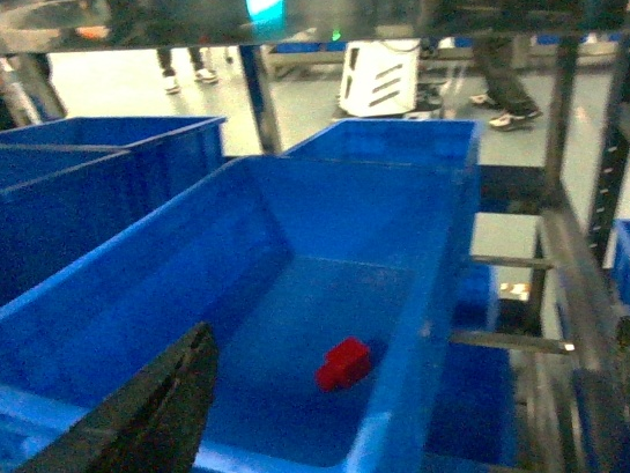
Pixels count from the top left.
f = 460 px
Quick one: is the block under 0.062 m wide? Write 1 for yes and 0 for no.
1
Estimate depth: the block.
0.469 m
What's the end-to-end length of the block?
0.064 m
